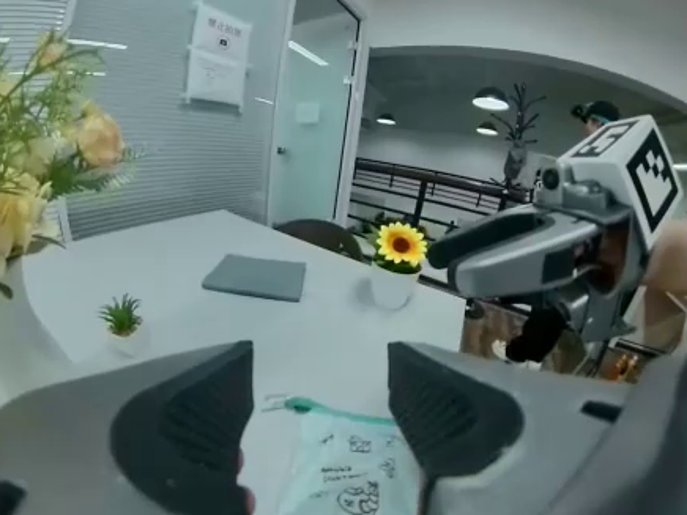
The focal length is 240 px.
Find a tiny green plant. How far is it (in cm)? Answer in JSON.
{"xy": [122, 317], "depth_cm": 26.7}
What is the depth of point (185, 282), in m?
0.483
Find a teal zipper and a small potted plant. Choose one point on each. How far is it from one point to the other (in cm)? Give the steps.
Teal zipper: at (297, 403), depth: about 25.9 cm
Small potted plant: at (399, 259), depth: about 43.0 cm
Difference in the image plane: about 23.8 cm
Depth difference = 43.0 - 25.9 = 17.1 cm
Distance = sqrt(difference in the image plane^2 + depth difference^2) = sqrt(23.8^2 + 17.1^2) = 29.3 cm
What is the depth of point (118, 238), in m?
0.624
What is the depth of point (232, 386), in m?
0.071
